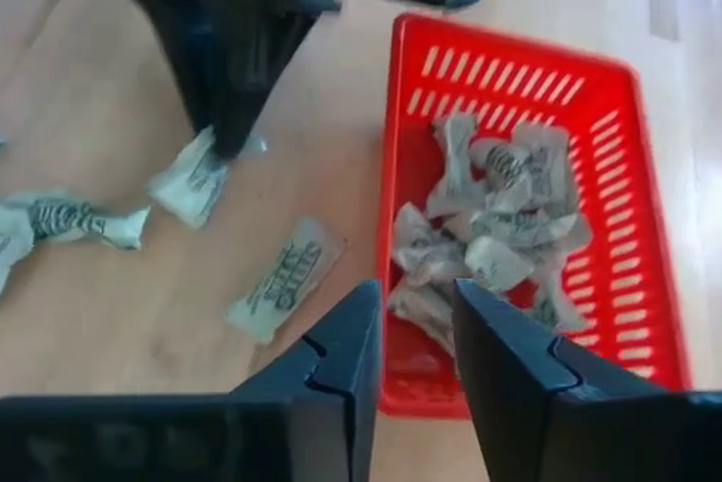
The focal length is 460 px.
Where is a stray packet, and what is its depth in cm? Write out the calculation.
Location: (262, 311)
Edge pixels: (247, 330), (325, 231)
Span in pixels = sqrt((325 - 247)^2 + (330 - 231)^2) = 126 px
Physical span: about 5.0 cm
Depth = focal length * physical span / span in pixels = 460 * 5.0 / 126 = 18.3 cm
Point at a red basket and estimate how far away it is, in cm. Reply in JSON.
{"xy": [513, 79], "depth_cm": 20.9}
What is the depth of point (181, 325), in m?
0.177
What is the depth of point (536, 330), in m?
0.079
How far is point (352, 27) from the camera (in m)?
0.248
